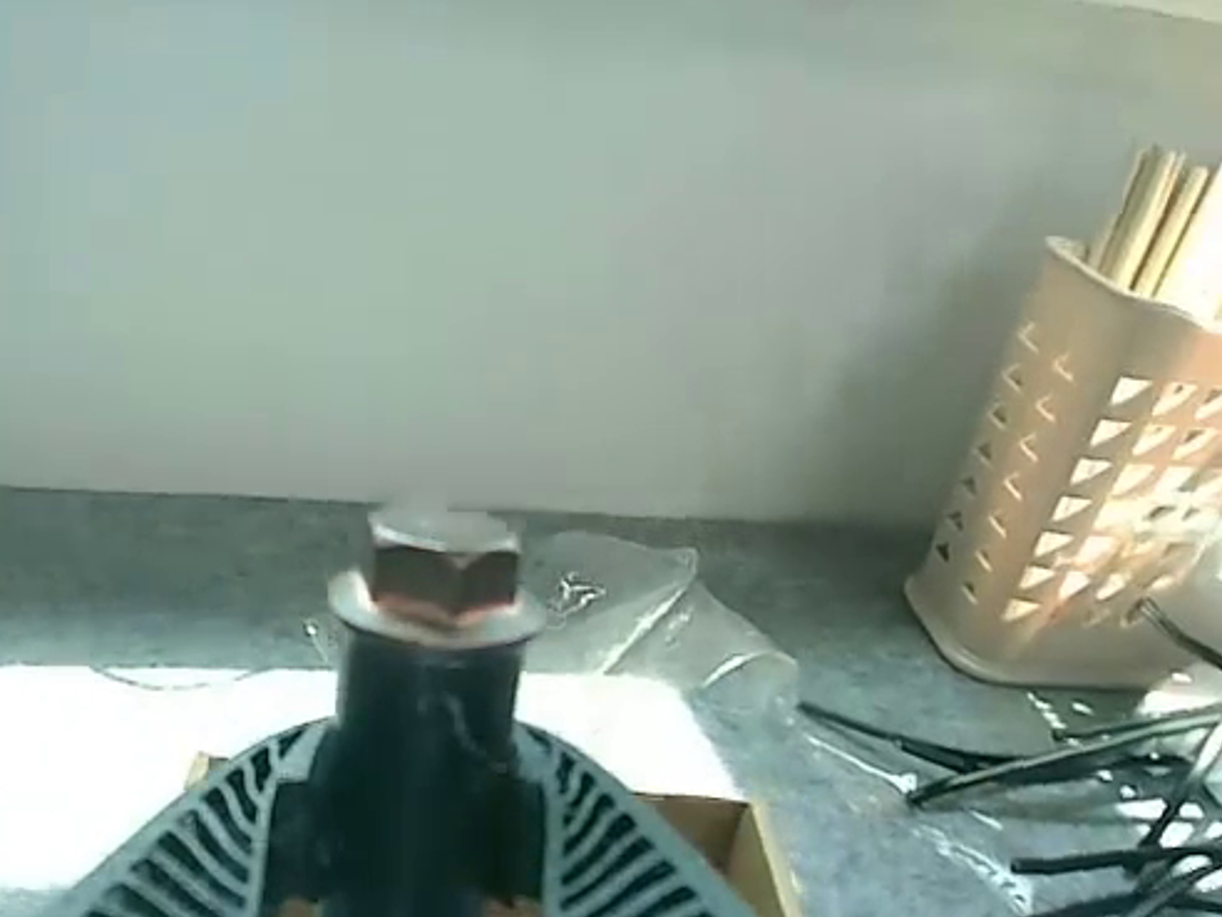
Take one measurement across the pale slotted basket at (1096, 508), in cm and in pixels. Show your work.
Real size ≈ 15.6 cm
Opposite edges: (1015, 684), (1173, 306)
Apparent size = √((1173 − 1015)² + (684 − 306)²) = 410 px
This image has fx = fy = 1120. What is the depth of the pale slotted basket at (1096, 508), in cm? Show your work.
Distance from the camera = focal length × real size / apparent size = 1120 × 15.6 / 410 = 42.6 cm
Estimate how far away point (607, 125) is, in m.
0.423
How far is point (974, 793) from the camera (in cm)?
38.8
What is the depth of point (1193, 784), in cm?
38.1
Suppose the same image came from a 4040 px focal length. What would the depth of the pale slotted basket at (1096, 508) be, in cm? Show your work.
Distance from the camera = focal length × real size / apparent size = 4040 × 15.6 / 410 = 153.7 cm
